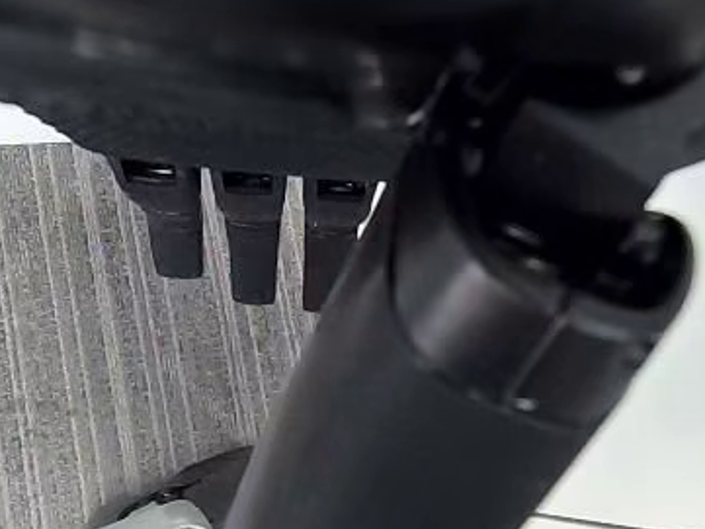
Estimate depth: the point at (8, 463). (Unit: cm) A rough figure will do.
54 centimetres

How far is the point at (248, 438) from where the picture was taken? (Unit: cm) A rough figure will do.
59 centimetres

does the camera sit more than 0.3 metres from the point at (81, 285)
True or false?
true

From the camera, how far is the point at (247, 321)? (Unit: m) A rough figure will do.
0.62 metres

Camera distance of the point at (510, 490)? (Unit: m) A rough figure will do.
0.06 metres

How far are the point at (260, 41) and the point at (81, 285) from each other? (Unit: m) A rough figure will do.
0.61 metres

